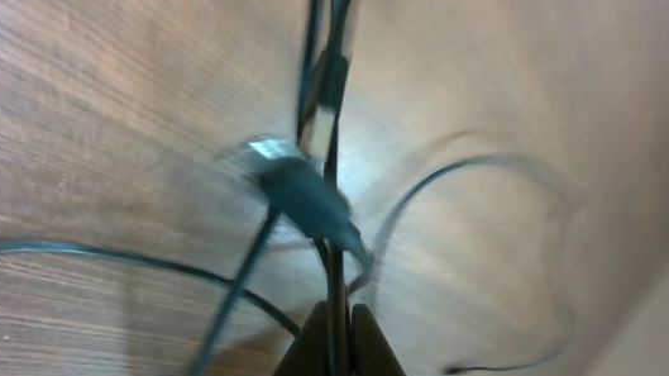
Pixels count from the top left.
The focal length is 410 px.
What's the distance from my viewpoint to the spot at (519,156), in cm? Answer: 28.2 cm.
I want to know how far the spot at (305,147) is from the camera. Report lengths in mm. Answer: 182 mm.
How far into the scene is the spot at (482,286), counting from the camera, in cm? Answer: 33.6 cm.
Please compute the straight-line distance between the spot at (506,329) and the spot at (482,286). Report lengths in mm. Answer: 104 mm.
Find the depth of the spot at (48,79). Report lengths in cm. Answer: 12.3 cm.
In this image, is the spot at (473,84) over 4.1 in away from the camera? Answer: Yes.
